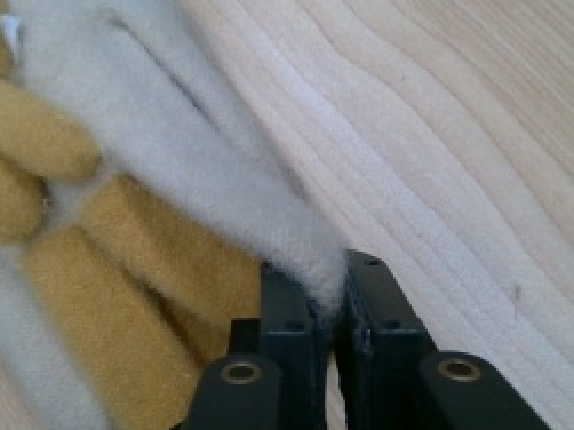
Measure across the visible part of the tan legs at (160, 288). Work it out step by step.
Actual span ≈ 3.6 cm
Opposite edges: (76, 357), (219, 240)
Apparent span = √((219 − 76)² + (357 − 240)²) = 185 px
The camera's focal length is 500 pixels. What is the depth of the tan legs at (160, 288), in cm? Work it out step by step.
Depth = focal length × actual span / apparent span = 500 × 3.6 / 185 = 9.7 cm
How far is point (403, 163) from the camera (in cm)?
15.5
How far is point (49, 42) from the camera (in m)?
0.098
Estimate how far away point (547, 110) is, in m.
0.161
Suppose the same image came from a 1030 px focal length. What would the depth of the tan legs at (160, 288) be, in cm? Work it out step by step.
Depth = focal length × actual span / apparent span = 1030 × 3.6 / 185 = 20.0 cm
